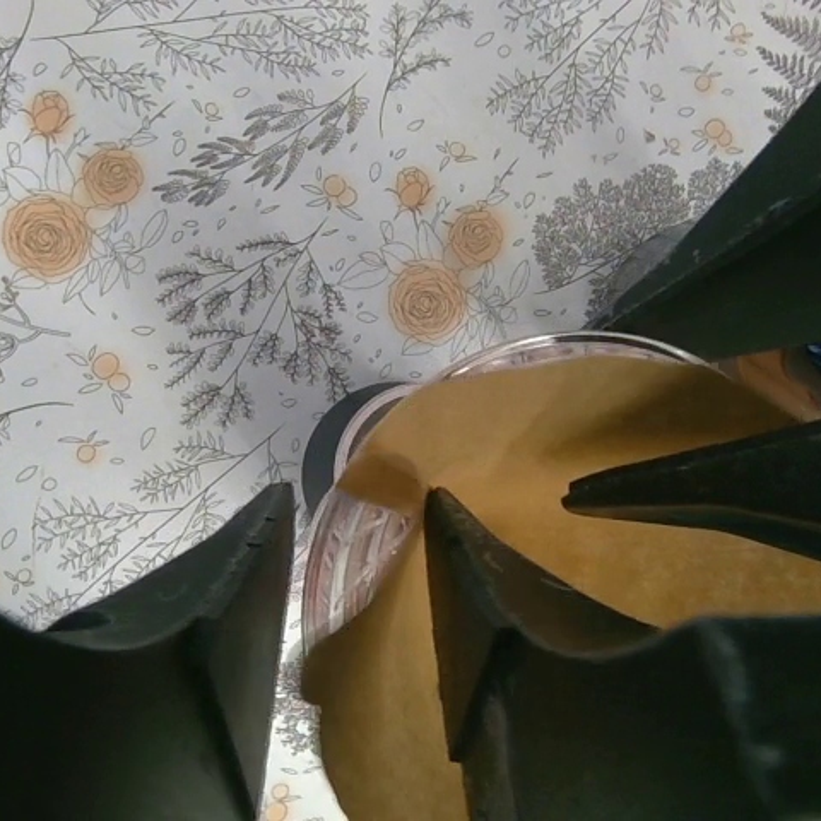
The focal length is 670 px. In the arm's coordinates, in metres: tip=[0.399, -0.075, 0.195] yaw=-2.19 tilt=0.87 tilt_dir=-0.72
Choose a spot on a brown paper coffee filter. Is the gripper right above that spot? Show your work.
Brown paper coffee filter: at (505, 437)
Where the gripper would land: (356, 503)
Error right in the image: about 0.028 m
Error up in the image: about 0.016 m
Image right, in the arm's axes = (cos(yaw), sin(yaw)) = (cos(-2.19), sin(-2.19)) = (-0.580, -0.814)
Image up, in the arm's axes = (-sin(yaw), cos(yaw)) = (0.814, -0.580)
Move = error right * image right + error up * image up = 0.028 * (-0.580, -0.814) + 0.016 * (0.814, -0.580) = (-0.003, -0.032) m
Target = tip + move = (0.399, -0.075) + (-0.003, -0.032) = (0.396, -0.107) m
Distance to move = sqrt((-0.003)^2 + (-0.032)^2) = 0.032 m
Lined up (within 0.02 m)? 0.032 >= 0.02, so no
